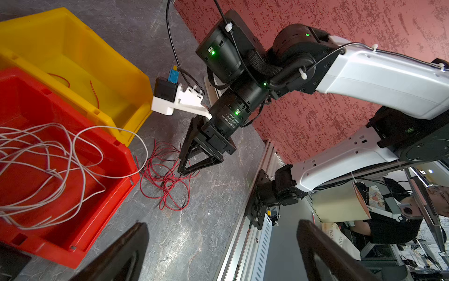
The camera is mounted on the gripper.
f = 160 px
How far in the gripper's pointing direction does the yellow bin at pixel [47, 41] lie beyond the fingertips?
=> 20.8 centimetres
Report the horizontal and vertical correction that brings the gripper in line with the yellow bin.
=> left by 26.1 centimetres, up by 10.4 centimetres
